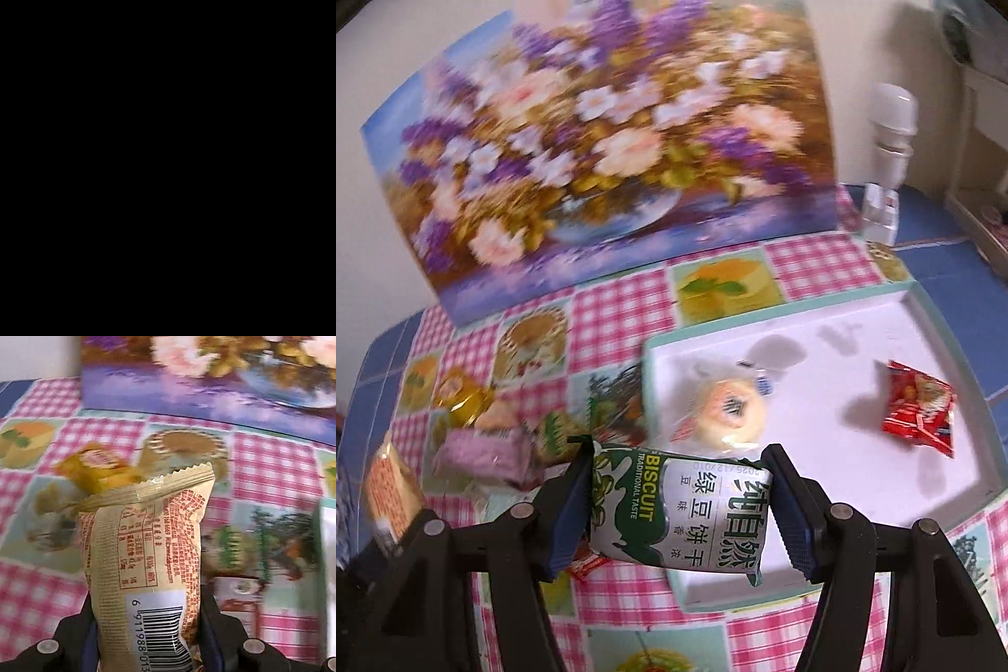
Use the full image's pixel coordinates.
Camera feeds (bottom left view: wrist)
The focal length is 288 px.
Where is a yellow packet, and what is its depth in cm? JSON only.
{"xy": [96, 474], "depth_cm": 28.8}
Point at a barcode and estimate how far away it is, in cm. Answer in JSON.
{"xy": [166, 648], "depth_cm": 9.0}
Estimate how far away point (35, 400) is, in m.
0.472
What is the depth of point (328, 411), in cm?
33.3
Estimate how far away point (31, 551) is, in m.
0.293
